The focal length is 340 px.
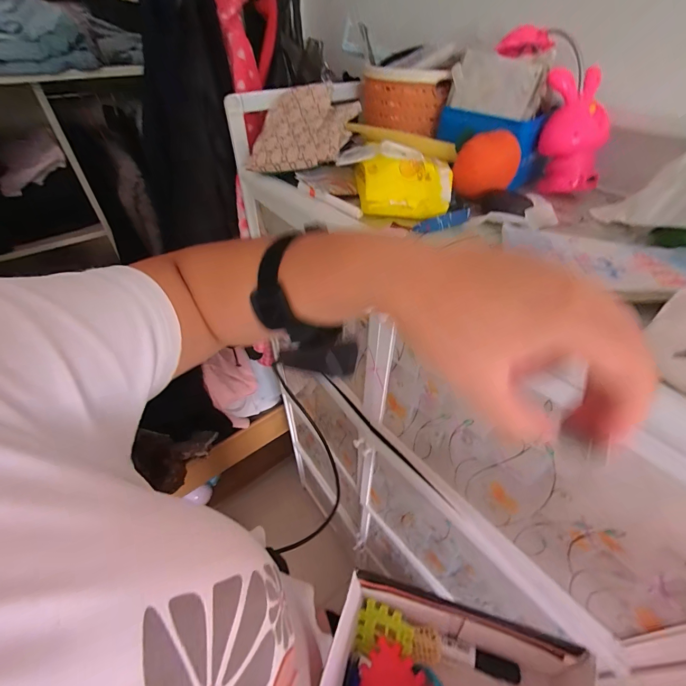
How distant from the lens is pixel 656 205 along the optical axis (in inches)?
14.09

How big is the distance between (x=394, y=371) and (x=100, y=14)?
1052 millimetres

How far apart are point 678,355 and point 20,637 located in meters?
0.354

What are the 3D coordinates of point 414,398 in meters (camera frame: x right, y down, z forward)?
(0.087, 0.067, 0.413)

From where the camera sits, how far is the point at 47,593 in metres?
0.134

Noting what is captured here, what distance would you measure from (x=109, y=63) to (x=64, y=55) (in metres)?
0.090

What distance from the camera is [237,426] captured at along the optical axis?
105.6 centimetres

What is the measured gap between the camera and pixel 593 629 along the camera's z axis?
341 millimetres

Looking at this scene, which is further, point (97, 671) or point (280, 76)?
point (280, 76)

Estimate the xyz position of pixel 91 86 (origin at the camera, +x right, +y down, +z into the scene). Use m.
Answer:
(-0.667, -0.679, 0.896)

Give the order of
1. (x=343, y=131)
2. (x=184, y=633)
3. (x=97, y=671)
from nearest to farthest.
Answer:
(x=97, y=671)
(x=184, y=633)
(x=343, y=131)

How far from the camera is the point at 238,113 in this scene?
1.629 feet

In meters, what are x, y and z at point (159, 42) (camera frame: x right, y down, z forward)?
(-0.381, -0.627, 0.705)

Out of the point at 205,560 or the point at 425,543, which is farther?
the point at 425,543

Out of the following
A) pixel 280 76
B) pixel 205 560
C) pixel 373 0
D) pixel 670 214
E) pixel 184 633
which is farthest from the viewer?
pixel 373 0

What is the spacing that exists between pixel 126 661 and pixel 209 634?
36 mm

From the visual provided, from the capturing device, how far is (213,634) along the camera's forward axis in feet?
0.542

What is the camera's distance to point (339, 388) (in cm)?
55.9

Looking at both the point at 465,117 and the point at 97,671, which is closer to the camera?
the point at 97,671

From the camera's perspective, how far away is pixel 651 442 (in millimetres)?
226

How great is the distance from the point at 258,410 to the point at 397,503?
0.636 meters

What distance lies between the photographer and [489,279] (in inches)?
7.78

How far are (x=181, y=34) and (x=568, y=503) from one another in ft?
3.185
